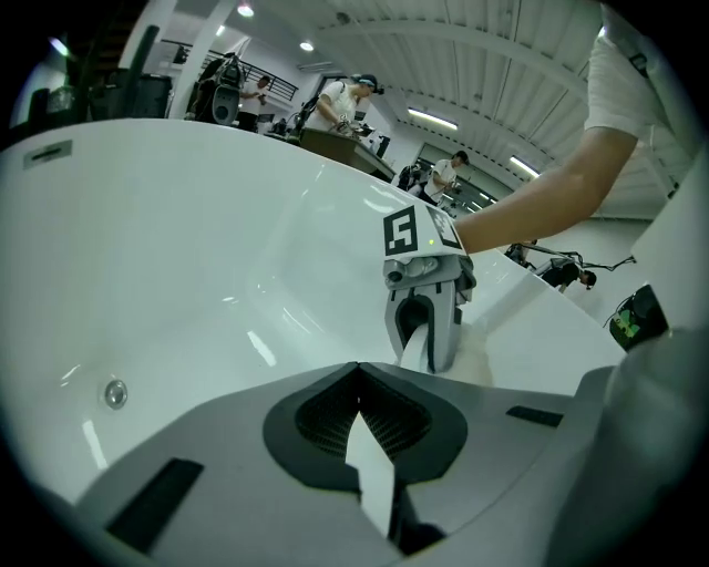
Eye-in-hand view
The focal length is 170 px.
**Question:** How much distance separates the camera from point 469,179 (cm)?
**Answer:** 390.1 cm, roughly.

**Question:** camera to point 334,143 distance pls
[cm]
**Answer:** That's 86.5 cm.

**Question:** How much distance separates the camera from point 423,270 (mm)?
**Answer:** Estimated at 190 mm.

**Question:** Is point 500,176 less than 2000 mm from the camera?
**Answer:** No

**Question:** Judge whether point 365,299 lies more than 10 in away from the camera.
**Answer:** Yes

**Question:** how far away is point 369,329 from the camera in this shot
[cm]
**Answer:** 47.0 cm from the camera.

